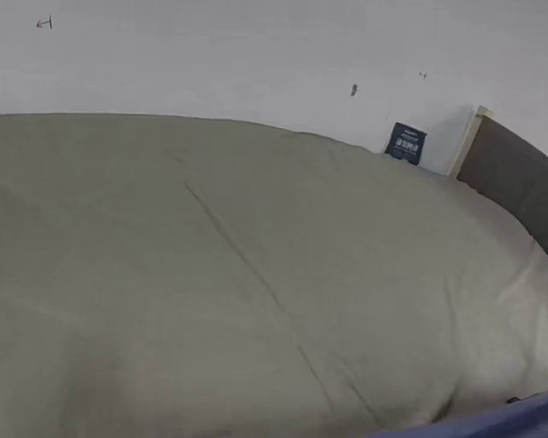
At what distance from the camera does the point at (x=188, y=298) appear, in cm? 33.6 cm
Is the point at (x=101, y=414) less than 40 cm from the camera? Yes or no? Yes
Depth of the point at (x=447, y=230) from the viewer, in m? 0.787 m
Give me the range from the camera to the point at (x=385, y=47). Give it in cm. 112.8 cm
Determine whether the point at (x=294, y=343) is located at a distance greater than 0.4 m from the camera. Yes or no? No
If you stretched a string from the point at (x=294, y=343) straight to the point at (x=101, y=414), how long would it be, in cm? 19.9 cm
